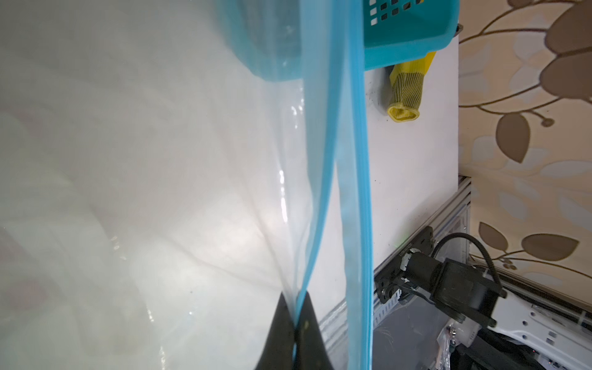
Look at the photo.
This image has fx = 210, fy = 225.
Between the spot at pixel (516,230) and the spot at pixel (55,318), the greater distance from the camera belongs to the spot at pixel (516,230).
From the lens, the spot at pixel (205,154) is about 214 millimeters away.
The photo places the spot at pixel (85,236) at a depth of 177 millimeters.
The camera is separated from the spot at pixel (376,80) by 322 millimeters.
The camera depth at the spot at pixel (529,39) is 398 millimeters.
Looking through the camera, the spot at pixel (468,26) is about 456 millimeters away.
